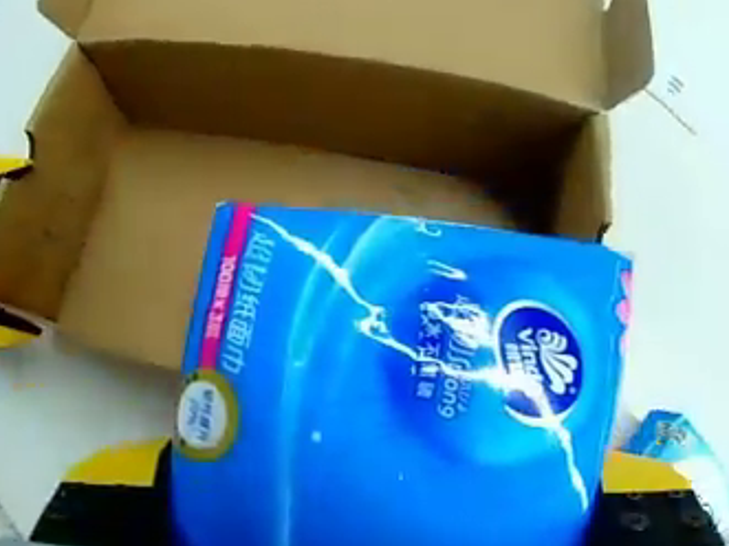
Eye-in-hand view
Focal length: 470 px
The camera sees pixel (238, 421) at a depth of 3 in.
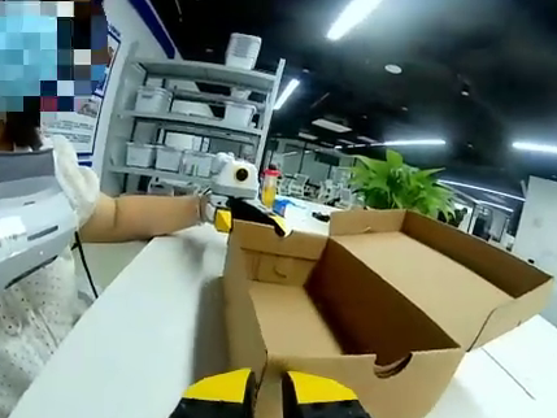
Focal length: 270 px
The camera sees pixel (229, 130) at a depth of 104 in.
